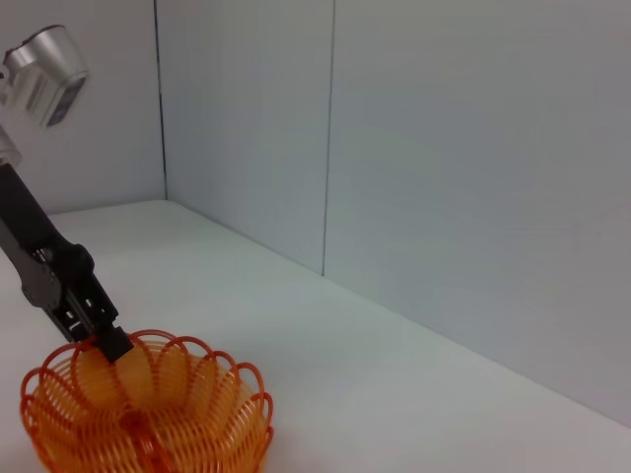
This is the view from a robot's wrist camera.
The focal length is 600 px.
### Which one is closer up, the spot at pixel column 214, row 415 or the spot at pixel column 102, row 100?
The spot at pixel column 214, row 415 is nearer the lens.

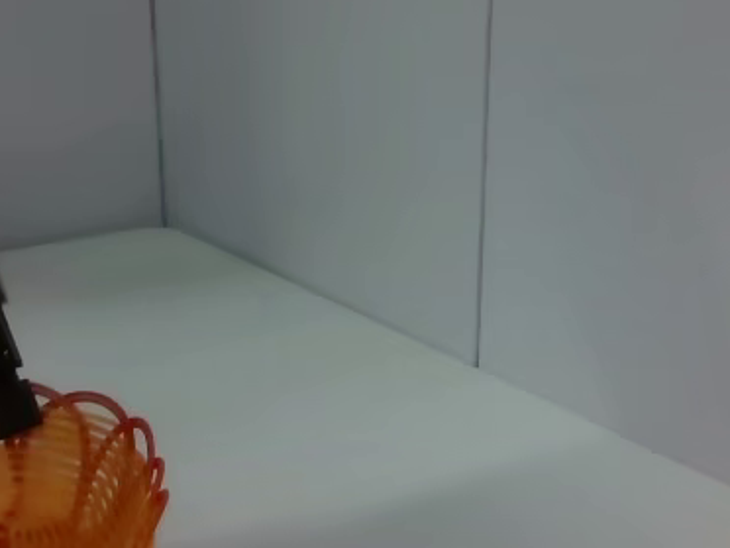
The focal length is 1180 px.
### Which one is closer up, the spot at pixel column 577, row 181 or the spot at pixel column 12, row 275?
The spot at pixel column 577, row 181 is nearer the lens.

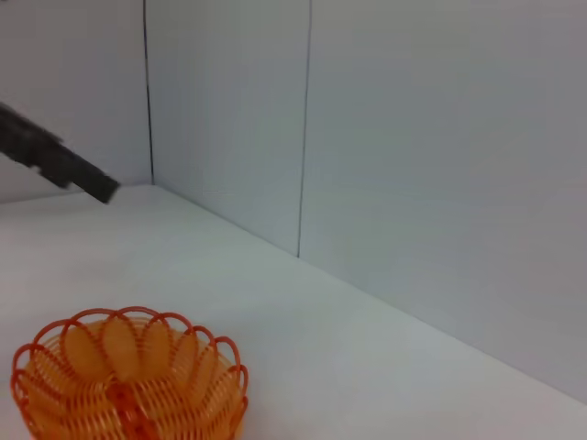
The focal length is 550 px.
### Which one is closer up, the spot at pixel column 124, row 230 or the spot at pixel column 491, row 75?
The spot at pixel column 491, row 75 is nearer the lens.

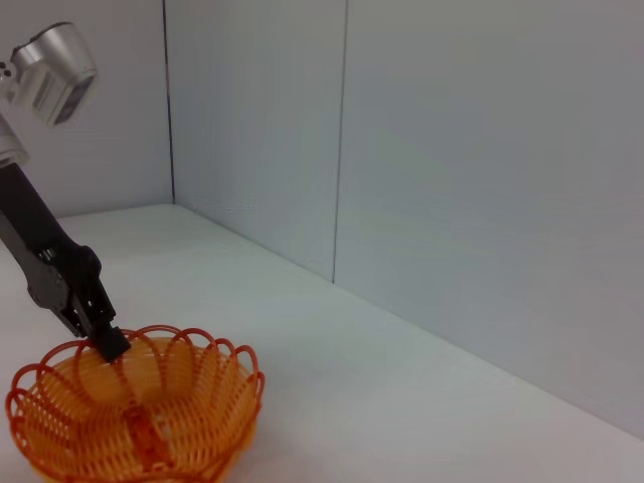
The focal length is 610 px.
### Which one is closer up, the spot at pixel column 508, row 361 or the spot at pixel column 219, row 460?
The spot at pixel column 219, row 460 is nearer the lens.

